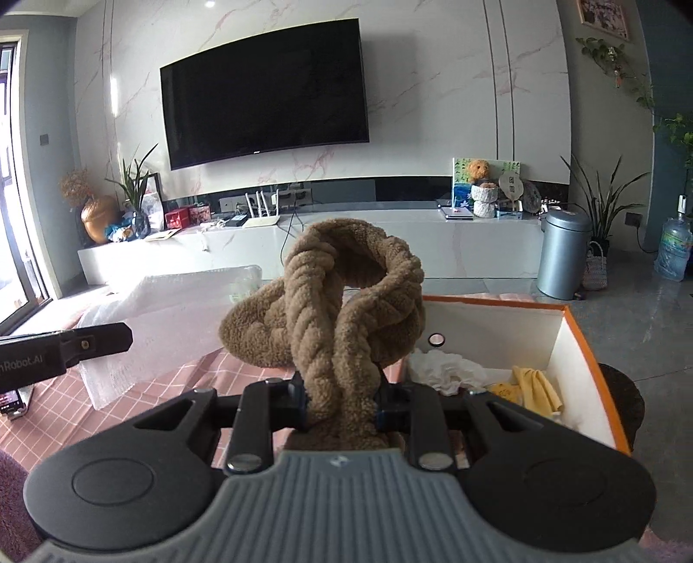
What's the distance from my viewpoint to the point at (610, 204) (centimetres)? Around 135.7 cm.
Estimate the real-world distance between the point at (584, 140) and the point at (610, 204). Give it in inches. About 16.0 in, straight-line.
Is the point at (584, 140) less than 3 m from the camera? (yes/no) yes
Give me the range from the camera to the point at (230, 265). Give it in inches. The point at (230, 265) sits about 70.2 in away.
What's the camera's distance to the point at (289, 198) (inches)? Maybe 70.2 in.
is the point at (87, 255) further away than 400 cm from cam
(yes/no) no
